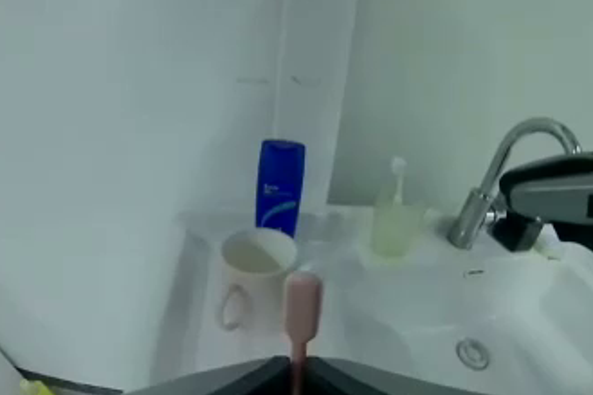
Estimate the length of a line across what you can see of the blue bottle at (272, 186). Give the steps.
Actual size ≈ 5.6 cm
Opposite edges: (256, 184), (302, 190)
Apparent size = √((302 - 256)² + (190 - 184)²) = 46 px
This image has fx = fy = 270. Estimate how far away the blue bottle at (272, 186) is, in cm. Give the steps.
Depth = focal length × actual size / apparent size = 270 × 5.6 / 46 = 32.9 cm
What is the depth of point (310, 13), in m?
0.305
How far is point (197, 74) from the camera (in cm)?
33.3
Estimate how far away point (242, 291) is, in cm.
24.9
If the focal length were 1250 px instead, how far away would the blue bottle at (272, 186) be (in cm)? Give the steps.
Depth = focal length × actual size / apparent size = 1250 × 5.6 / 46 = 152.2 cm
